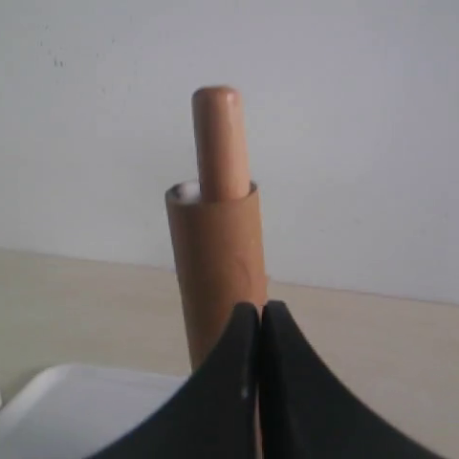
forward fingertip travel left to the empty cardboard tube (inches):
4.2
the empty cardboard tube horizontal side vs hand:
left
